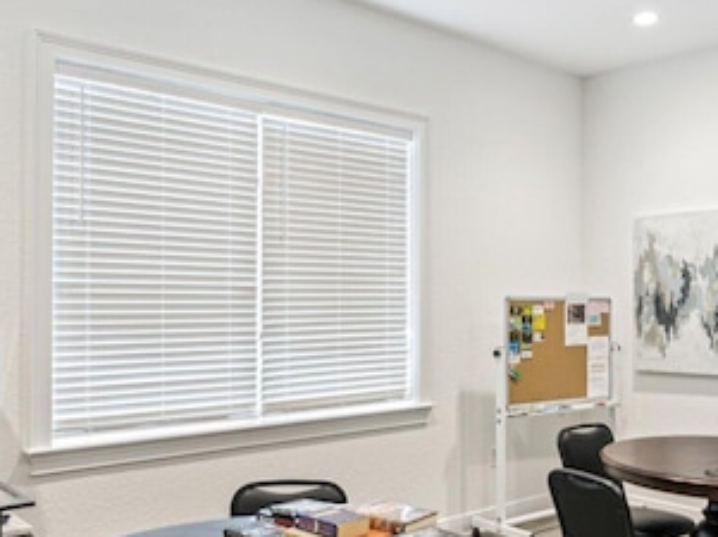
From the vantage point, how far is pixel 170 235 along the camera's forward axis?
12.8ft

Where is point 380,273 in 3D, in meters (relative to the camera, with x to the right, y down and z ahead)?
(0.13, 0.04, 4.73)

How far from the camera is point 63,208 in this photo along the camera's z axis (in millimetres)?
3611

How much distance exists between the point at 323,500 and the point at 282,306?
4.95ft

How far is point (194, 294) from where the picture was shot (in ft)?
13.0

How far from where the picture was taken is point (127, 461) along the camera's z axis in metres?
3.64

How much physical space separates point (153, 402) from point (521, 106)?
3.14 metres

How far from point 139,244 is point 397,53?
1.94 m

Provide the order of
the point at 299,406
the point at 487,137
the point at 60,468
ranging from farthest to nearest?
the point at 487,137 → the point at 299,406 → the point at 60,468

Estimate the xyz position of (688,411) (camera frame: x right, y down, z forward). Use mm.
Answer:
(2165, 938, 5049)

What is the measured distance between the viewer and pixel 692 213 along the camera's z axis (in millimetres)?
5066

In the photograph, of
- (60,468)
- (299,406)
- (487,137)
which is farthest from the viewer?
(487,137)

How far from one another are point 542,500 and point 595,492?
2.71 meters

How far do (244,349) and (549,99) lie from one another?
292cm

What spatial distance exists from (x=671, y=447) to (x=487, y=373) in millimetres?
1667

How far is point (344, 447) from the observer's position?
4.39m

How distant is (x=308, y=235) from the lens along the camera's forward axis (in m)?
4.41

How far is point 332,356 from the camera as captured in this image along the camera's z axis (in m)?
4.46

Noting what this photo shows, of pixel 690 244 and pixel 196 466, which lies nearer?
pixel 196 466

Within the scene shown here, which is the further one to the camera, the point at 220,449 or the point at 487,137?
the point at 487,137

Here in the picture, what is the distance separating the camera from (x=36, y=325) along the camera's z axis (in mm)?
3453

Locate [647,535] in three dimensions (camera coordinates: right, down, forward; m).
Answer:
(1.30, 1.20, 3.41)

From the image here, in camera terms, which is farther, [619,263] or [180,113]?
[619,263]
